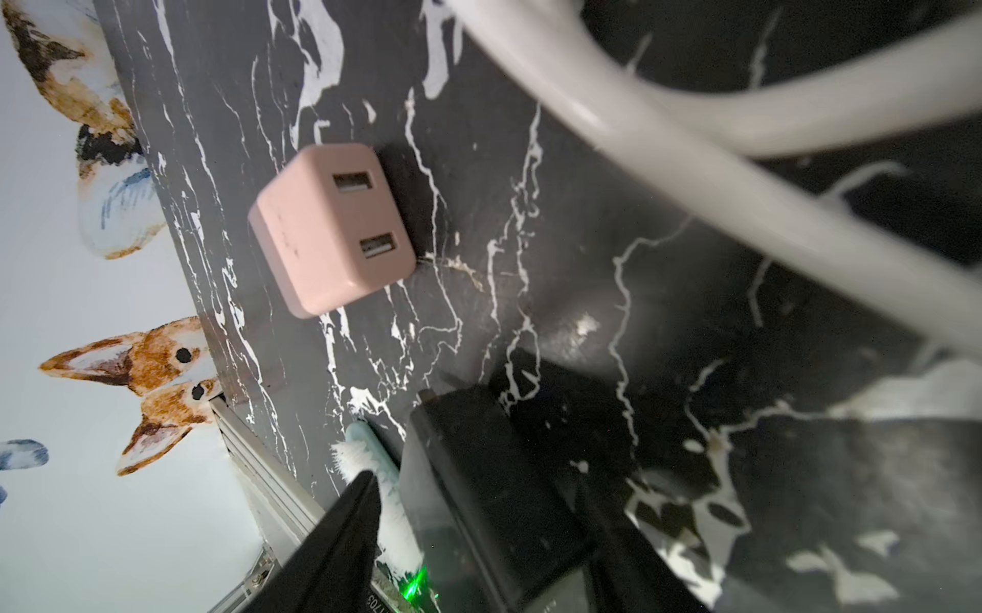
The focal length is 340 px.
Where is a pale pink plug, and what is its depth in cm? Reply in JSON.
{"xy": [325, 222], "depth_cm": 9.2}
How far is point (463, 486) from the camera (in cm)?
8.3
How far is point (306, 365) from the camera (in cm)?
19.9
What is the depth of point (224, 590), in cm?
48.0
